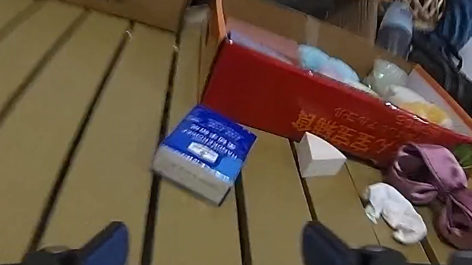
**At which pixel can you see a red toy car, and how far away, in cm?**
I can't spot any red toy car.

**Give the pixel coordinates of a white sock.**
(395, 213)

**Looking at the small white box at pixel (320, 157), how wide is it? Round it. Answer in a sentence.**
I'd put it at 4 cm.

